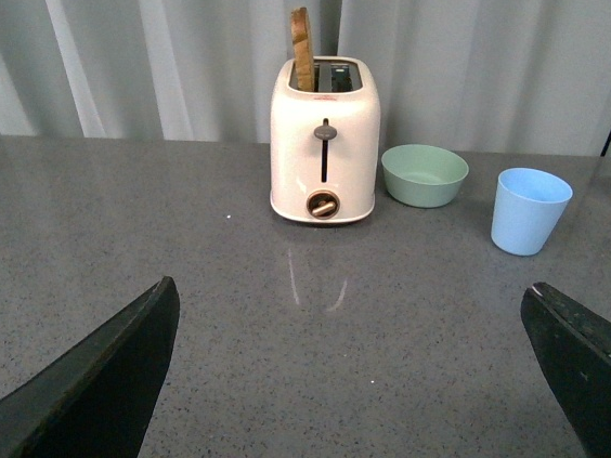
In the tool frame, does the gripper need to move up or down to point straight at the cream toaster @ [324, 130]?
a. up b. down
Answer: b. down
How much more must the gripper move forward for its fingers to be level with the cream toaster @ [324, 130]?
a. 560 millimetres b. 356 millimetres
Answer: b. 356 millimetres
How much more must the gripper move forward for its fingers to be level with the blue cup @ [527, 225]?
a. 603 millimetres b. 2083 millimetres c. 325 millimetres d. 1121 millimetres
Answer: c. 325 millimetres
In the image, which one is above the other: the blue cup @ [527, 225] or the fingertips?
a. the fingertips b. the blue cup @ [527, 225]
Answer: b. the blue cup @ [527, 225]
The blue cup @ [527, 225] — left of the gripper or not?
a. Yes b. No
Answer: b. No
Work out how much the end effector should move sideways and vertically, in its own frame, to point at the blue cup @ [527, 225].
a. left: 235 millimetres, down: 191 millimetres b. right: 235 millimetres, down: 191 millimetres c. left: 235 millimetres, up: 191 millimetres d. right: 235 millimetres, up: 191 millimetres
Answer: b. right: 235 millimetres, down: 191 millimetres
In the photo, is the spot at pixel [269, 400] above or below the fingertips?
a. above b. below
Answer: b. below
